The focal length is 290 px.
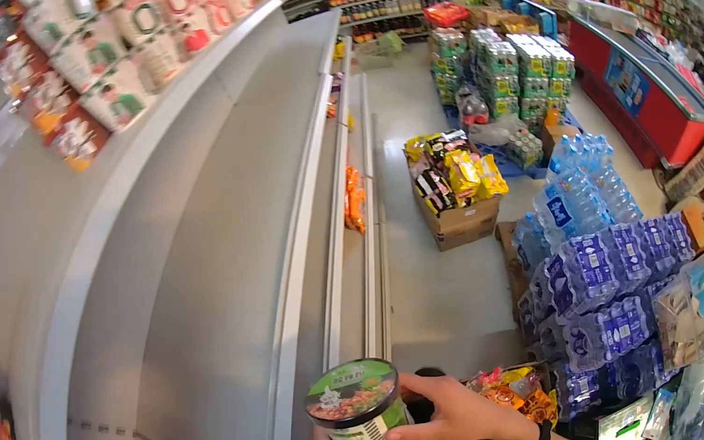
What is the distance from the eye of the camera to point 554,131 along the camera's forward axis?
5.008ft

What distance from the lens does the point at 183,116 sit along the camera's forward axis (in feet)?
2.90

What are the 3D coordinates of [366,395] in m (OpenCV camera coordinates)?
(0.016, 0.188, 0.266)

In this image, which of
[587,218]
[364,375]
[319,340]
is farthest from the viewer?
[587,218]

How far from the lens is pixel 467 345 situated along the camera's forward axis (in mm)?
1294

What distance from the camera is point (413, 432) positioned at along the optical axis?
0.805ft

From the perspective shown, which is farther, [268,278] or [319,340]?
[319,340]

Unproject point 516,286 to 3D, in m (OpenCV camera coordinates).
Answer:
(0.940, 0.372, 1.415)

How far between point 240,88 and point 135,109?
877 mm

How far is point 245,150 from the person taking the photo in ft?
2.72

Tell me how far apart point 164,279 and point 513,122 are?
6.506 feet

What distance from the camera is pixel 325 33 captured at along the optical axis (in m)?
1.20

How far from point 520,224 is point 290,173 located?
3.999ft

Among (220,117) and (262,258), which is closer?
(262,258)

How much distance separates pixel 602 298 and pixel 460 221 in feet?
3.01

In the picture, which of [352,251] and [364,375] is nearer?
[364,375]

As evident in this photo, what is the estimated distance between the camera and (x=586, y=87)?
1873mm

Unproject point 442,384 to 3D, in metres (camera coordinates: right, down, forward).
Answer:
(0.108, 0.194, 0.287)

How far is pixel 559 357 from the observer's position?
0.77 m

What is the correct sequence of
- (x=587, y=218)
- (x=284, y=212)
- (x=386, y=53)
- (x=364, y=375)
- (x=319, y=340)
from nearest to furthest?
1. (x=364, y=375)
2. (x=284, y=212)
3. (x=319, y=340)
4. (x=587, y=218)
5. (x=386, y=53)

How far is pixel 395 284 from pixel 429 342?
15.29 inches

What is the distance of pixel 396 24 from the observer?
3.35 metres

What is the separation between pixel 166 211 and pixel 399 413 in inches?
38.44
